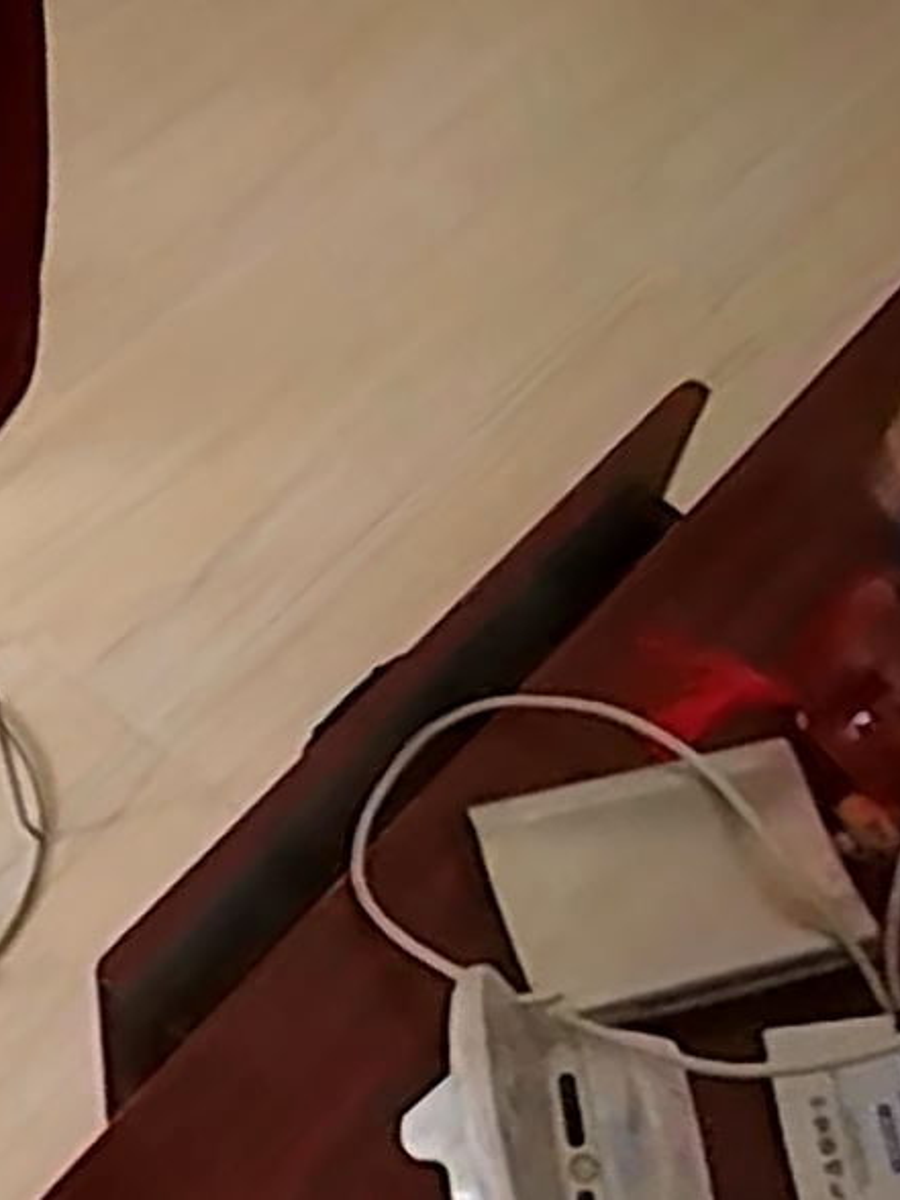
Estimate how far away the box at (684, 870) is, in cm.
57.5
